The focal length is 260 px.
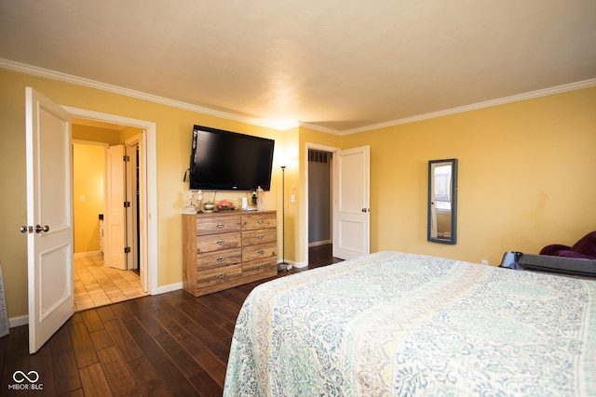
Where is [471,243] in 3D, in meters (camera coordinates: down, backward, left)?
(0.64, -3.74, -2.47)

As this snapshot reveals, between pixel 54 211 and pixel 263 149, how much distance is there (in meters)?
2.68

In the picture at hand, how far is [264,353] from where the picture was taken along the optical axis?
129 cm

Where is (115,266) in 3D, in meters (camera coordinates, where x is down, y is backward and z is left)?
(1.19, -4.62, 3.19)

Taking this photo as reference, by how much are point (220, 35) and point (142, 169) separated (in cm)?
220

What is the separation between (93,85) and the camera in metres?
2.92

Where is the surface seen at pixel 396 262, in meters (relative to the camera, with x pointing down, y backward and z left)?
(0.48, -1.98, -0.74)

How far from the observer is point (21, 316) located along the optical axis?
102 inches

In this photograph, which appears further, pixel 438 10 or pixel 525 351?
pixel 438 10

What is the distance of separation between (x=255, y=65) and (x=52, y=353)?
3.01 meters

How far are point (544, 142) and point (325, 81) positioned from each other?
2.77 meters

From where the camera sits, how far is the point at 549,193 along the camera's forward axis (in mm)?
3158

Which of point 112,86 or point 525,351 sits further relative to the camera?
point 112,86

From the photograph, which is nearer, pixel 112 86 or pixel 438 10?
pixel 438 10

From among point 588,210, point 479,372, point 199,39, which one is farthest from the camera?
point 588,210

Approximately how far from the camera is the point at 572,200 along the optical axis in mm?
3031

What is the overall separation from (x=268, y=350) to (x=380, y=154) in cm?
410

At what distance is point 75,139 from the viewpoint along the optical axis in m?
4.50

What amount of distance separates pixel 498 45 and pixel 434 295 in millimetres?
2237

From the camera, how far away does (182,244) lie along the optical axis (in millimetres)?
3621

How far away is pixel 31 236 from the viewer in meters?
2.06

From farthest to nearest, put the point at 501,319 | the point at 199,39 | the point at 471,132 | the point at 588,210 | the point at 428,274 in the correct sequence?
1. the point at 471,132
2. the point at 588,210
3. the point at 199,39
4. the point at 428,274
5. the point at 501,319

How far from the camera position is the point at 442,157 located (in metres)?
3.99
